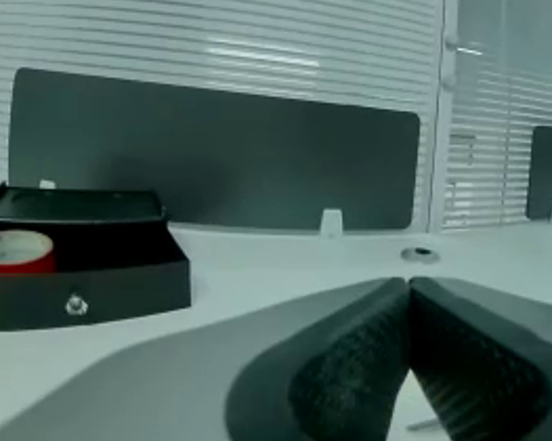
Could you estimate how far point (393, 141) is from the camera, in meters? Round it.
0.56 m.
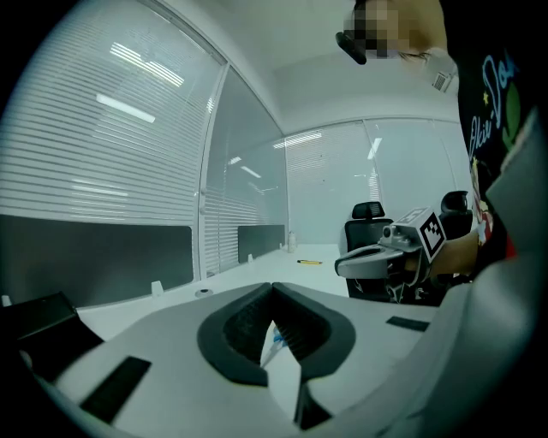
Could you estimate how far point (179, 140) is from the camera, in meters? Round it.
0.46 m.
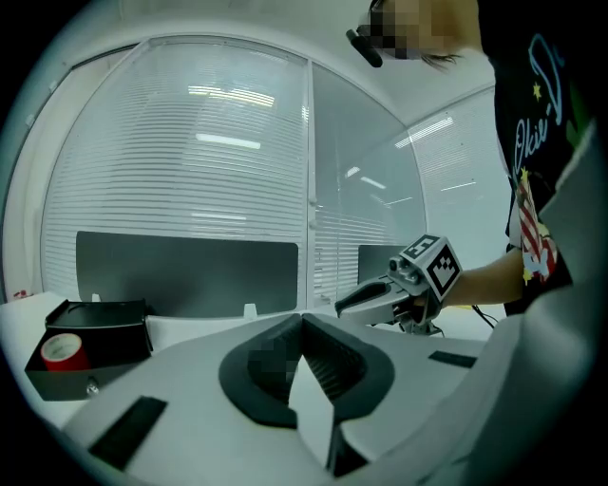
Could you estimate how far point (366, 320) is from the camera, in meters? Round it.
0.17 m.
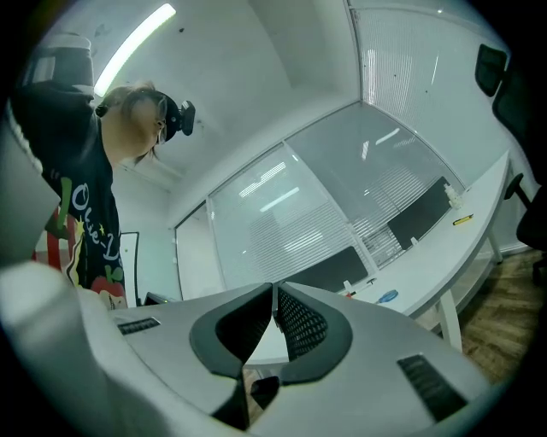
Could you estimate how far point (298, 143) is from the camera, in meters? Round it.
1.34 m.
